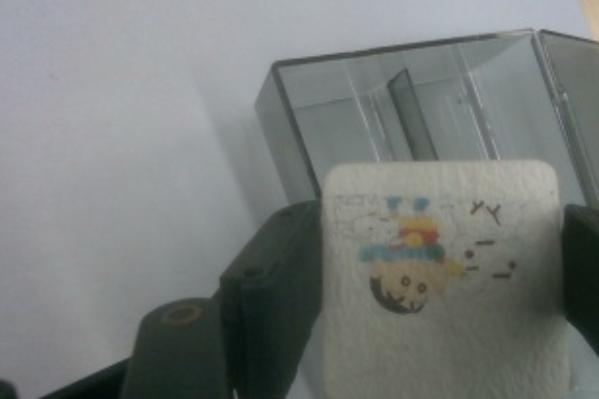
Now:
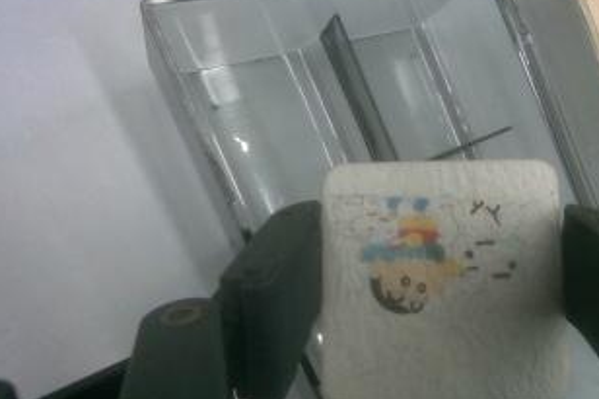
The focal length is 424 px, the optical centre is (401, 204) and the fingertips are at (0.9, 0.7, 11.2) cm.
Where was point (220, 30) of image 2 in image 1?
[319, 81]
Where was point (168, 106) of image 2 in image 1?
[265, 138]
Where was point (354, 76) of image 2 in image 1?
[413, 115]
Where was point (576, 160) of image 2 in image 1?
[595, 189]
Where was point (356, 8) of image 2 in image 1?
[421, 63]
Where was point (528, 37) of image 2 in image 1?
[563, 95]
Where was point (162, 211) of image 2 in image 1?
[252, 225]
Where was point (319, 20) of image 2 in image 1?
[389, 72]
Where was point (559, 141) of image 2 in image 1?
[580, 169]
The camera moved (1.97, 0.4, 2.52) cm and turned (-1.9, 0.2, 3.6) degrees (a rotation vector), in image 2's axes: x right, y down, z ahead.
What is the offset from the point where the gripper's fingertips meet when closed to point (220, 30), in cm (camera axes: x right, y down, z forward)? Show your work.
Match in image 1: (319, 81)
Lens distortion: small
Corrected for the turn = (319, 81) rotated by (1.9, -0.2, -3.6) degrees = (309, 71)
Parallax in x = 309 - 220 = 89 px
Pixels from centre = 309 - 401 = -92 px
Depth = (focal length × move right - pixels from centre × move ahead) / parallax = (424 × 1.97 - (-92) × 2.52) / 89 = (835.28 - (-231.84)) / 89 = 1067.12 / 89 = 12.0 cm
Right of the camera = (x - centre x) × depth / focal length = (220 - 401) × 12.0 / 424 = -5.1 cm
Down from the camera = (y - centre y) × depth / focal length = (30 - 204) × 12.0 / 424 = -4.9 cm
From the fingertips = (right, down, depth) - fingertips = (-5.1, -4.9, 12.0) - (0.9, 0.7, 11.2) = (-6.0, -5.6, 0.8) cm
Between the fingers? no
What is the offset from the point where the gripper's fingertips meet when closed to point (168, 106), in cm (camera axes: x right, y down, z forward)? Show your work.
Match in image 1: (265, 138)
Lens distortion: small
Corrected for the turn = (265, 138) rotated by (1.9, -0.2, -3.6) degrees = (258, 132)
Parallax in x = 258 - 168 = 90 px
Pixels from centre = 258 - 401 = -143 px
Depth = (focal length × move right - pixels from centre × move ahead) / parallax = (424 × 1.97 - (-143) × 2.52) / 90 = (835.28 - (-360.36)) / 90 = 1195.64 / 90 = 13.3 cm
Right of the camera = (x - centre x) × depth / focal length = (168 - 401) × 13.3 / 424 = -7.3 cm
Down from the camera = (y - centre y) × depth / focal length = (106 - 204) × 13.3 / 424 = -3.1 cm
From the fingertips = (right, down, depth) - fingertips = (-7.3, -3.1, 13.3) - (0.9, 0.7, 11.2) = (-8.2, -3.8, 2.1) cm
Between the fingers? no
